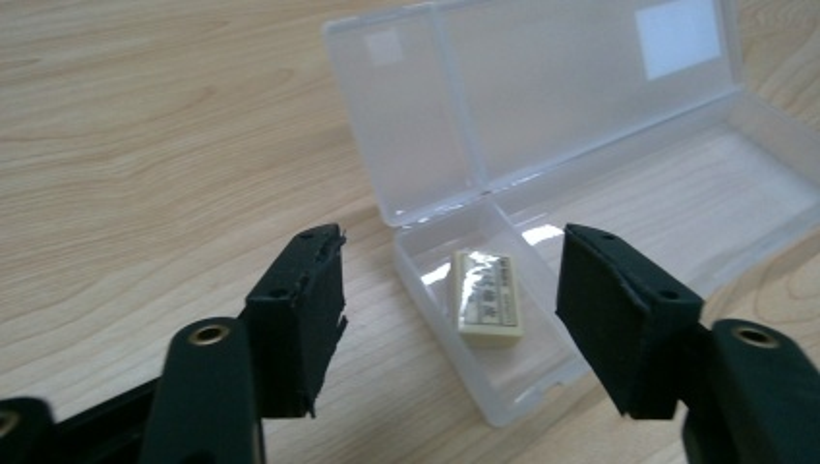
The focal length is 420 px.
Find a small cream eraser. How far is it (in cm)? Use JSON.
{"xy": [490, 294], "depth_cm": 14.5}
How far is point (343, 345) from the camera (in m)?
0.144
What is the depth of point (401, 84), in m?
0.146
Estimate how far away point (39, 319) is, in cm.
14.1
